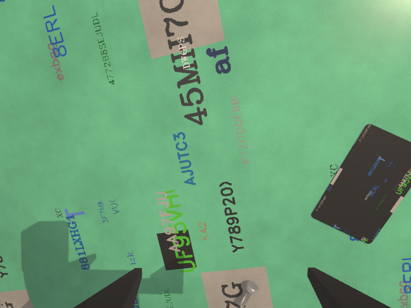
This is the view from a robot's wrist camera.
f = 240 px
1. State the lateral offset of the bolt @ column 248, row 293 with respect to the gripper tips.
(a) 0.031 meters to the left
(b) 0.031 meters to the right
(b)
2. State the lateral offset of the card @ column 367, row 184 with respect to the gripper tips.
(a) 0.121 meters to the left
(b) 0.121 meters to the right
(b)
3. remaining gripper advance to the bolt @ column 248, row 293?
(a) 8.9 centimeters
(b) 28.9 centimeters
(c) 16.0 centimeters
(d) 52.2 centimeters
(a)
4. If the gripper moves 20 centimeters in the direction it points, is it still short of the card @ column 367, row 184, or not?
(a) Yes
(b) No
(b)
